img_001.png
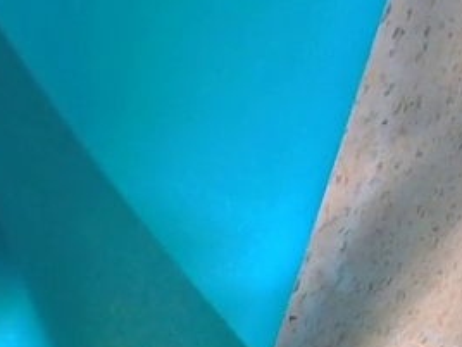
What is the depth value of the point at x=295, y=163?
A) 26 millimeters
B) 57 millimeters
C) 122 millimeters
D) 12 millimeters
C) 122 millimeters
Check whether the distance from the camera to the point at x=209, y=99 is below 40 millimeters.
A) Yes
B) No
B) No
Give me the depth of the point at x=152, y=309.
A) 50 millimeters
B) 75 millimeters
B) 75 millimeters
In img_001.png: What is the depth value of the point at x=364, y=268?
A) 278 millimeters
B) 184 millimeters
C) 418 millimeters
B) 184 millimeters
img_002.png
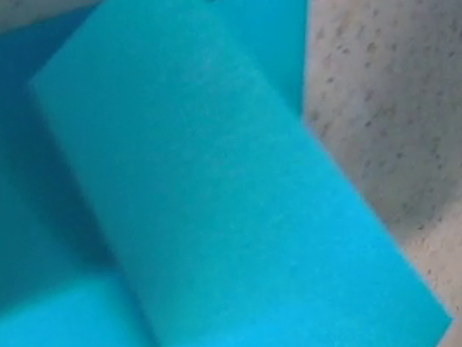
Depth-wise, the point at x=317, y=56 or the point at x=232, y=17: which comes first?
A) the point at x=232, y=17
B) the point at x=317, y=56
A) the point at x=232, y=17
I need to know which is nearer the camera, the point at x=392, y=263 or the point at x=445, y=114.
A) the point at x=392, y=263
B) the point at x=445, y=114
A) the point at x=392, y=263
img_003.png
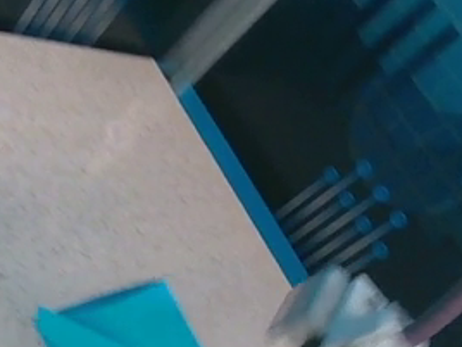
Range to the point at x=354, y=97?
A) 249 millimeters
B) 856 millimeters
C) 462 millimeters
B) 856 millimeters
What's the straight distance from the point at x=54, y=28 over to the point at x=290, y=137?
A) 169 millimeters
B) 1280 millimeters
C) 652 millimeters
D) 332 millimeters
D) 332 millimeters
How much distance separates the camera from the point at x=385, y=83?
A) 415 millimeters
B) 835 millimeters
B) 835 millimeters
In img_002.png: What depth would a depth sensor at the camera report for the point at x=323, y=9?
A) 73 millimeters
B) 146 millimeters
B) 146 millimeters
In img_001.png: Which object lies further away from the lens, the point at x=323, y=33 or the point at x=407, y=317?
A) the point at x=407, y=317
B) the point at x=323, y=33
A) the point at x=407, y=317
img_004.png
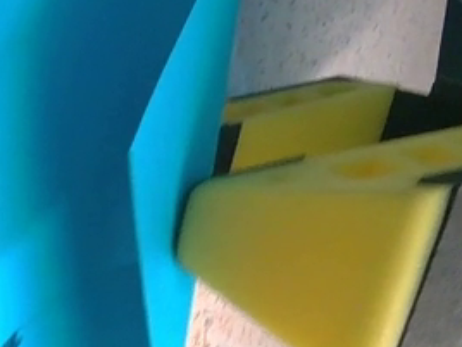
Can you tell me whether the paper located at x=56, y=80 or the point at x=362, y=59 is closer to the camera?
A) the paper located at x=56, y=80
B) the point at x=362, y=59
A) the paper located at x=56, y=80
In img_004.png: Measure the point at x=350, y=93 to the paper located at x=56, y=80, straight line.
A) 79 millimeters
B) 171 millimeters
A) 79 millimeters
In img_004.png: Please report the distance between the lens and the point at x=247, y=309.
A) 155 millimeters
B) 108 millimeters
B) 108 millimeters
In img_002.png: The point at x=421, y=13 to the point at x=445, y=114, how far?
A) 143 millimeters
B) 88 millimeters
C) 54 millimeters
C) 54 millimeters
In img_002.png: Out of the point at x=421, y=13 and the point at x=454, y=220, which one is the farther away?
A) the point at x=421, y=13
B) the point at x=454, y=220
B) the point at x=454, y=220
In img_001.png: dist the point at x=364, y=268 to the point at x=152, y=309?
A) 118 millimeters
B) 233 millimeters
A) 118 millimeters
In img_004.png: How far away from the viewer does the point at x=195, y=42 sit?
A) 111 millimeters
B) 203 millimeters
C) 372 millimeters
A) 111 millimeters
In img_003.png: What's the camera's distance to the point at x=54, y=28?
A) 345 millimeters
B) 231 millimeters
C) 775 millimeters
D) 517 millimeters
C) 775 millimeters
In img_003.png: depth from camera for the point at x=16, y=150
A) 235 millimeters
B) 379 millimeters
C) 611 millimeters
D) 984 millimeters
C) 611 millimeters
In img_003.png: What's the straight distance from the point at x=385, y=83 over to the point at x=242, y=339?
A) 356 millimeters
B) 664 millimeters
A) 356 millimeters
